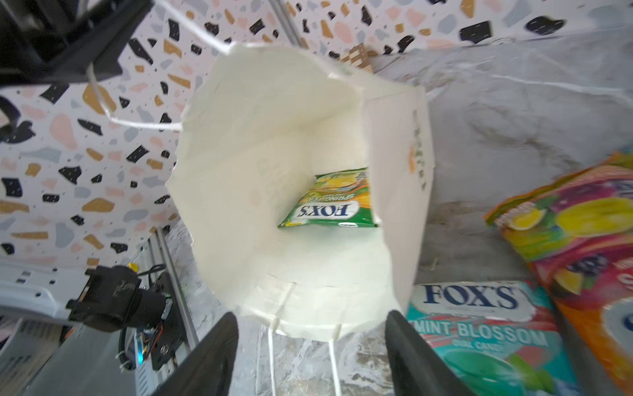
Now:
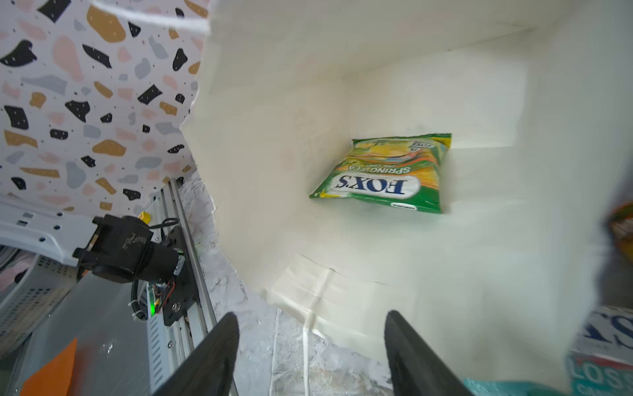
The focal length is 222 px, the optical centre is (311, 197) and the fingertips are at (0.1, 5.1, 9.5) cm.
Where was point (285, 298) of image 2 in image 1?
[255, 310]
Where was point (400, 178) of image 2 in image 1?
[345, 203]
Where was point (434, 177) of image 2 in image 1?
[370, 199]
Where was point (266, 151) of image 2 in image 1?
[237, 194]
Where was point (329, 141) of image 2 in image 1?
[292, 179]
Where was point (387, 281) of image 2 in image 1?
[335, 284]
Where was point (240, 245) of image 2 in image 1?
[217, 270]
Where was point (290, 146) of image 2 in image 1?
[258, 188]
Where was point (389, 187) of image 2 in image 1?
[337, 211]
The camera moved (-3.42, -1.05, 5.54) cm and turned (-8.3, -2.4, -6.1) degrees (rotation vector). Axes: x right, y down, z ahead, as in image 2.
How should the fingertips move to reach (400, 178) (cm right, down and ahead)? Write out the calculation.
Match in image 1: (345, 203)
Lens distortion: small
Without the rotation = (345, 203) rotated by (8.3, 2.4, 6.1) degrees = (356, 175)
Disparity in x = 356 - 400 = -44 px
Pixels from centre = 356 - 311 = 45 px
Depth = (focal length * move right - pixels from centre * move ahead) / disparity = (222 * (-3.42) - 45 * 5.54) / (-44) = (-759.24 - 249.3) / (-44) = -1008.54 / (-44) = 22.9 cm
Right of the camera: about 9.2 cm
Down from the camera: about -1.8 cm
From the fingertips = (right, down, depth) - fingertips = (9.2, -1.8, 22.9) - (0.1, 5.1, 9.5) = (9.1, -6.9, 13.4) cm
If I closed now, would that point be between the fingertips? no
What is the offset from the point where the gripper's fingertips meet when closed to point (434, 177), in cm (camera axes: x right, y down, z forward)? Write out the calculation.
Match in image 1: (370, 199)
Lens distortion: small
Without the rotation = (370, 199) rotated by (8.3, 2.4, 6.1) degrees = (382, 173)
Disparity in x = 382 - 434 = -52 px
Pixels from centre = 382 - 311 = 71 px
Depth = (focal length * move right - pixels from centre * move ahead) / disparity = (222 * (-3.42) - 71 * 5.54) / (-52) = (-759.24 - 393.34) / (-52) = -1152.58 / (-52) = 22.2 cm
Right of the camera: about 12.3 cm
Down from the camera: about -1.8 cm
From the fingertips = (right, down, depth) - fingertips = (12.3, -1.8, 22.2) - (0.1, 5.1, 9.5) = (12.2, -6.9, 12.7) cm
If I closed now, would that point be between the fingertips? no
